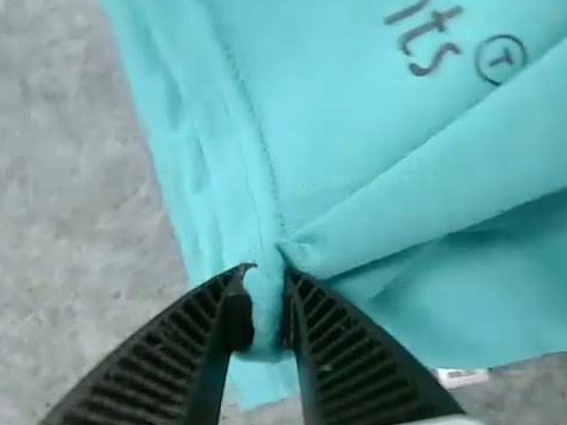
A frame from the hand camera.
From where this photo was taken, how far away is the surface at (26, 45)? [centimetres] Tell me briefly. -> The z-distance from the camera to the surface at (26, 45) is 16.0 cm.
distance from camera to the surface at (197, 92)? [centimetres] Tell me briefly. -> In this image, the depth of the surface at (197, 92) is roughly 14.1 cm.
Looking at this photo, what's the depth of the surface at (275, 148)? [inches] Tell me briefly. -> In this image, the depth of the surface at (275, 148) is roughly 5.5 in.
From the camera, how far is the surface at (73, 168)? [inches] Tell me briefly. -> The camera is separated from the surface at (73, 168) by 6.5 in.
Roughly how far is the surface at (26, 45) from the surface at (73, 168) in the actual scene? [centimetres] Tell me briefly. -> The distance separating the surface at (26, 45) and the surface at (73, 168) is roughly 3.9 cm.
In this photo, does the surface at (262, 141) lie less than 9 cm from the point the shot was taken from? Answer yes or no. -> No
